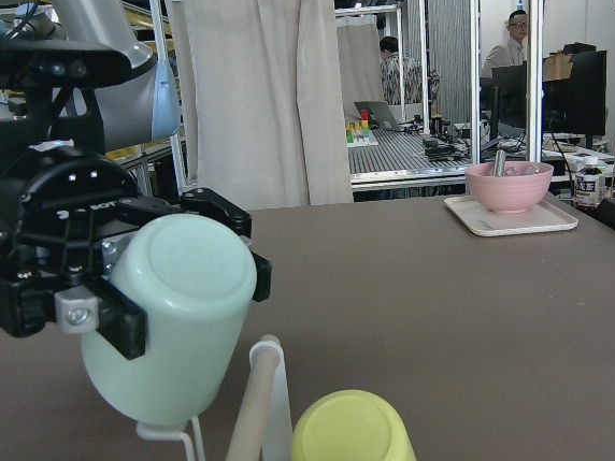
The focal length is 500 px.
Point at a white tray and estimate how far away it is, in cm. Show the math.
Position in the image: (543, 218)
Edges: (455, 214), (577, 223)
Apparent size = √((577 - 455)² + (223 - 214)²) = 122 px
Real size ≈ 25.1 cm
Distance from the camera = focal length × real size / apparent size = 500 × 25.1 / 122 = 102.9 cm
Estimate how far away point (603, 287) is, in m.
0.734
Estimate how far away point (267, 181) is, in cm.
196.1
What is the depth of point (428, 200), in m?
1.326
